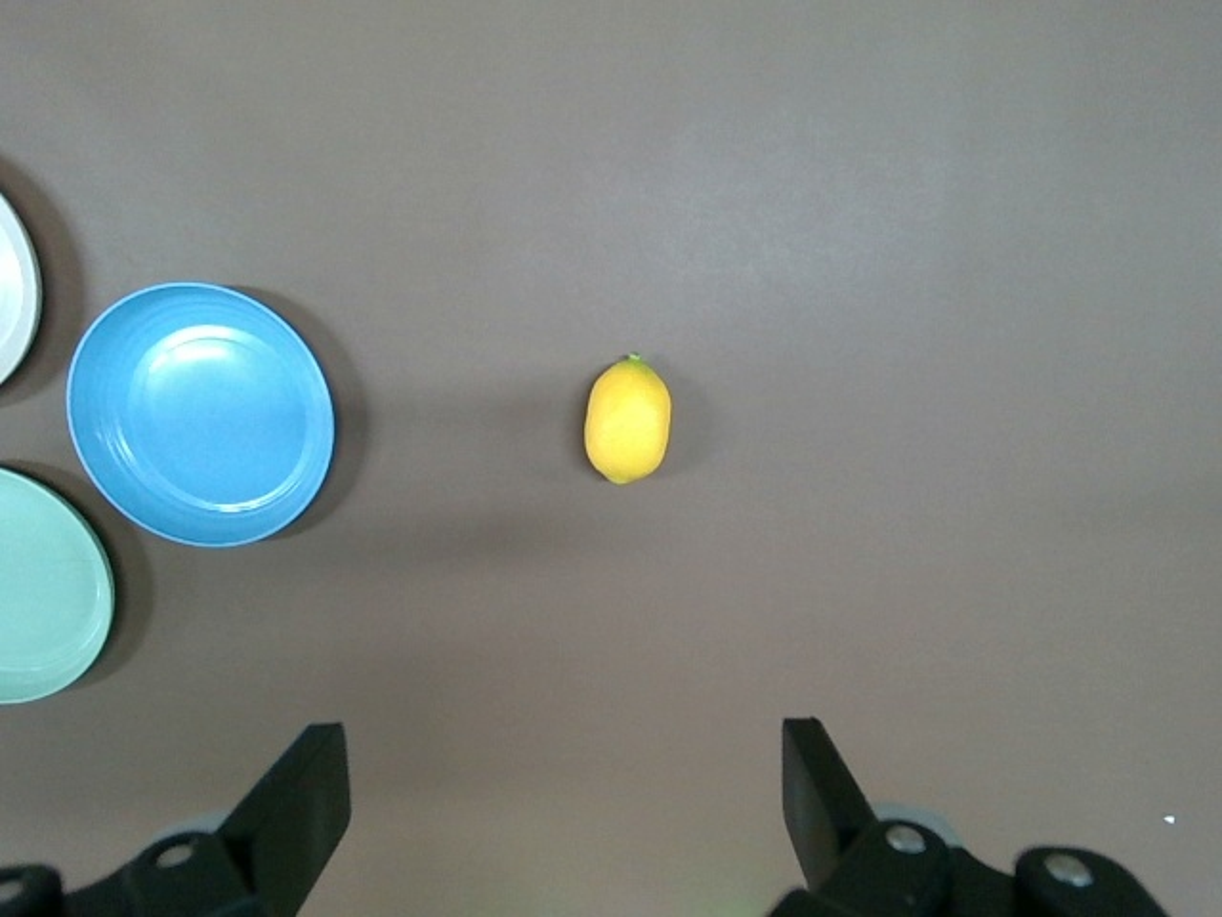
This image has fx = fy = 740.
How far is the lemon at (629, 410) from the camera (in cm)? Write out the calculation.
Actual size: about 9.3 cm
Edge pixels: (618, 484), (638, 355)
Apparent size = sqrt((638 - 618)^2 + (484 - 355)^2) = 131 px
Distance from the camera = focal length * actual size / apparent size = 740 * 9.3 / 131 = 52.5 cm
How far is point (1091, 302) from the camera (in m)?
0.548
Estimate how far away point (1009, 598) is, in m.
0.595
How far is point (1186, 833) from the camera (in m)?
0.634
